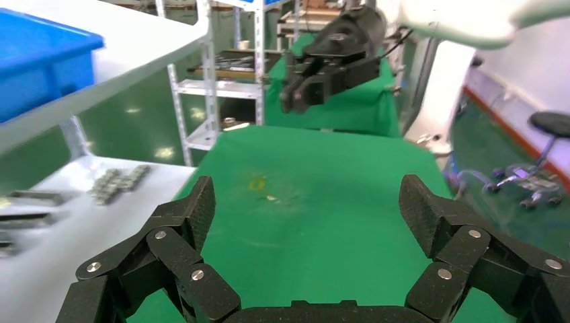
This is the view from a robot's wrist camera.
Q1. Is it the strips at (117,184) or pixel (376,310) that's farther from the camera?
Options: pixel (376,310) | the strips at (117,184)
A1. the strips at (117,184)

Q2. Is it pixel (393,284) or pixel (356,163) that's farther from the camera?
Options: pixel (393,284) | pixel (356,163)
A2. pixel (356,163)

Q3. Is it pixel (293,180) or pixel (271,144) that's farther from the camera?
Options: pixel (271,144) | pixel (293,180)
A3. pixel (271,144)

